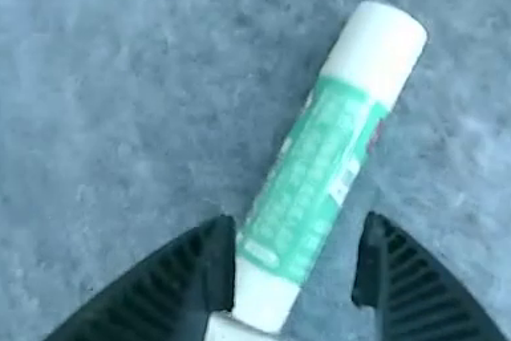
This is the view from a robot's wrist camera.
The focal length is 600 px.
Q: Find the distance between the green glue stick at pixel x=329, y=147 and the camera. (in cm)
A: 13.7
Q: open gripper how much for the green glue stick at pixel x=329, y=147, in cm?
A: 1.9
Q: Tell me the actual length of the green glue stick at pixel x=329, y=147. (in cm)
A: 8.2
